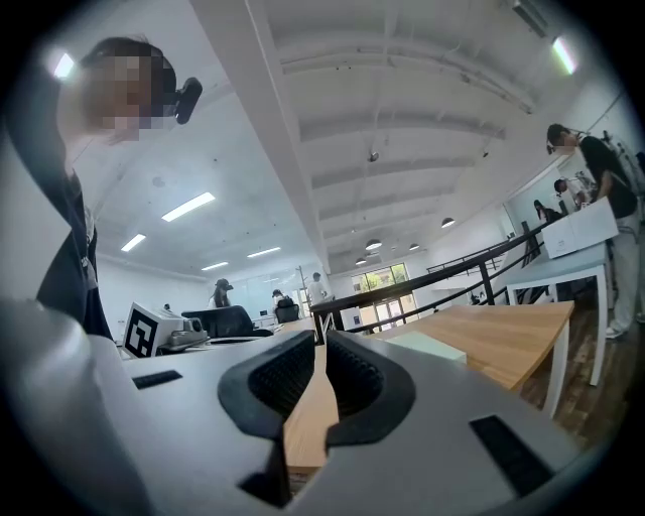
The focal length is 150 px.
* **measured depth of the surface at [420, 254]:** 669.2 cm.
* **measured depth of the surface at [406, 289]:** 105.2 cm.
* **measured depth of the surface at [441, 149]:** 298.7 cm.
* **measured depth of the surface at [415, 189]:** 472.5 cm.
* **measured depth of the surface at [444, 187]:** 474.7 cm.
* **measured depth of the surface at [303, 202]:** 179.2 cm.
